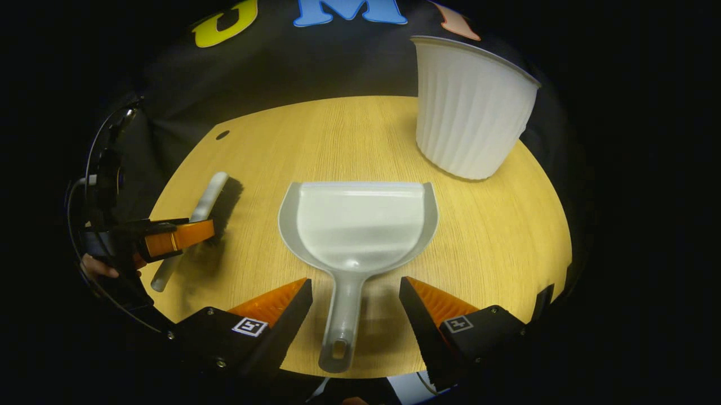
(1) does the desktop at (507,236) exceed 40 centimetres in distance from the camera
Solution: No
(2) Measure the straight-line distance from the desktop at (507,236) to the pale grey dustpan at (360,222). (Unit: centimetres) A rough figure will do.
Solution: 18 centimetres
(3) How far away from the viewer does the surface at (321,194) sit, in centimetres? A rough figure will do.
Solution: 21 centimetres
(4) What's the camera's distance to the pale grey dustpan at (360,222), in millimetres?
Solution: 195 millimetres
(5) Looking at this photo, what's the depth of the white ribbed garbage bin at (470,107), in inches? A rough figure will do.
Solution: 5 inches
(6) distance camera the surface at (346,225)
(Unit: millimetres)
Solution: 194 millimetres
